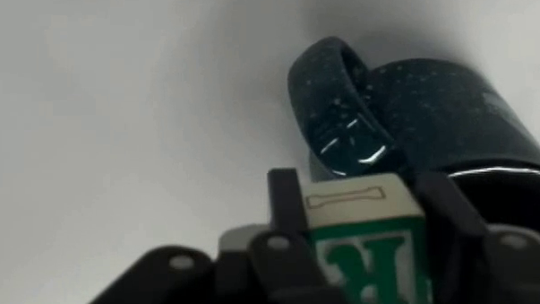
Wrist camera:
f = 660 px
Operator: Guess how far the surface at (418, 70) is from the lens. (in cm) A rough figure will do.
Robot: 28 centimetres
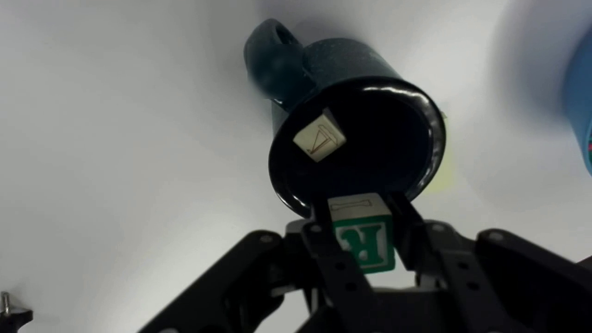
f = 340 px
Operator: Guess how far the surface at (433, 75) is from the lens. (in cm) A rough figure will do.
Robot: 27 centimetres
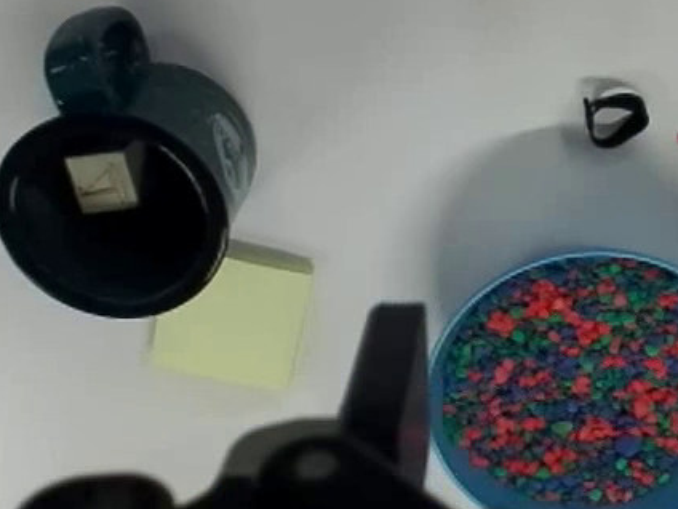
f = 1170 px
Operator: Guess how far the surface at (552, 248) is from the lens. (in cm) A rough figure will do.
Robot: 64 centimetres
